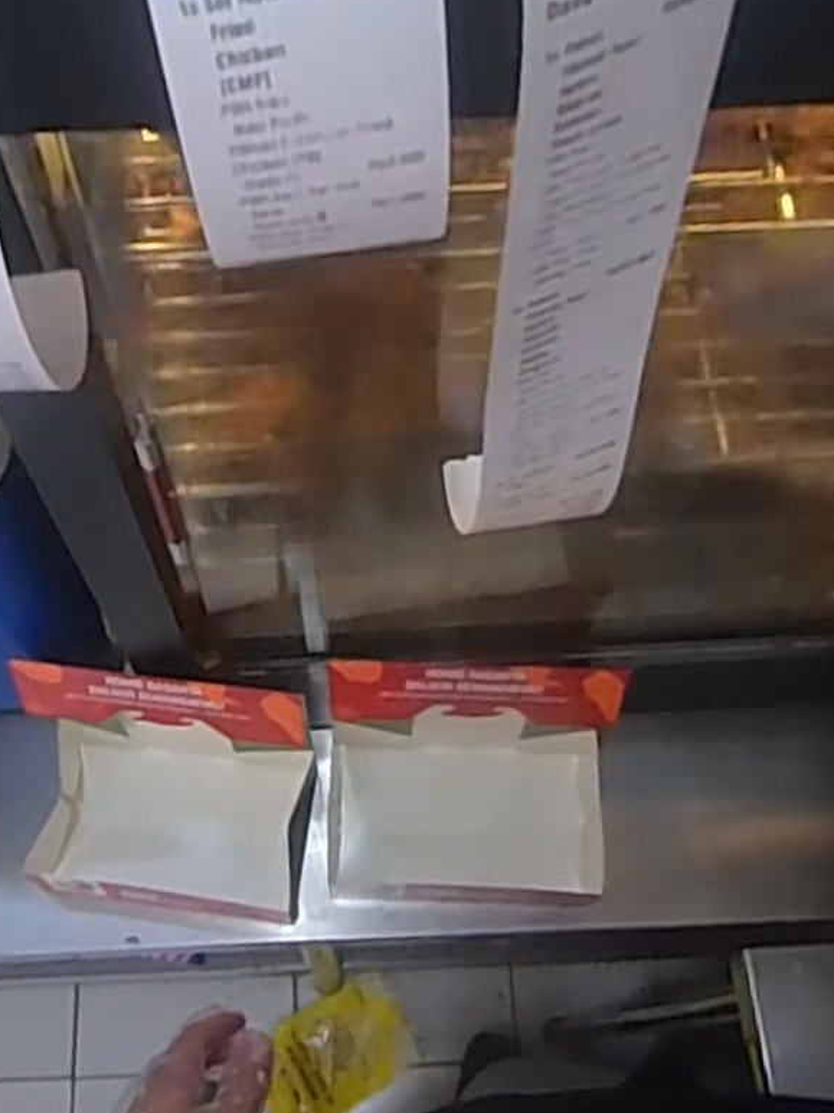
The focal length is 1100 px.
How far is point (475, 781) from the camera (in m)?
0.660
